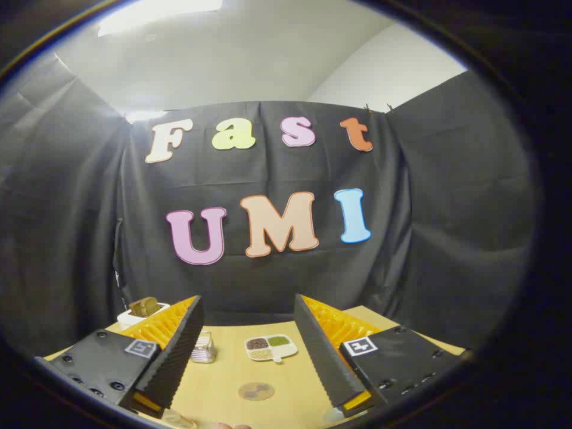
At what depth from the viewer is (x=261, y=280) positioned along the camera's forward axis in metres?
0.824

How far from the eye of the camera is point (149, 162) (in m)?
0.808

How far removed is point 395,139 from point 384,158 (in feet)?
1.033

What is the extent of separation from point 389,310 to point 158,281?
1.355 meters

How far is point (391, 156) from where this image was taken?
1203 millimetres

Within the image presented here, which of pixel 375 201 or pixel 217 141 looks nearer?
pixel 217 141

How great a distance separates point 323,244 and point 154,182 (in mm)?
914

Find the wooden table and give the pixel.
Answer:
(226,381)

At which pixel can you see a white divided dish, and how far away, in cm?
(271,347), 47.6 cm

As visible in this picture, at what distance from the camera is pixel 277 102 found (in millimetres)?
1070

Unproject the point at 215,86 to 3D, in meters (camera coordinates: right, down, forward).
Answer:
(-0.854, -2.047, 1.990)

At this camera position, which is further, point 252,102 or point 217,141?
point 252,102

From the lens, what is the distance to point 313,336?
9.6 cm

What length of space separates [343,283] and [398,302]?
562 mm

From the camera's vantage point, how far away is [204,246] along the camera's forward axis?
31.59 inches

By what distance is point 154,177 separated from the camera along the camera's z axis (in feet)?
2.630

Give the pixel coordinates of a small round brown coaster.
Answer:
[256,390]

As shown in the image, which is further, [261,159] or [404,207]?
[404,207]

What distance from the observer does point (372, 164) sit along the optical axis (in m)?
1.146

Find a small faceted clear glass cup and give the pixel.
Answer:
(204, 348)

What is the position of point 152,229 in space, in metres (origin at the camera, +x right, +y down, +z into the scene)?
(-0.617, 0.077, 0.754)
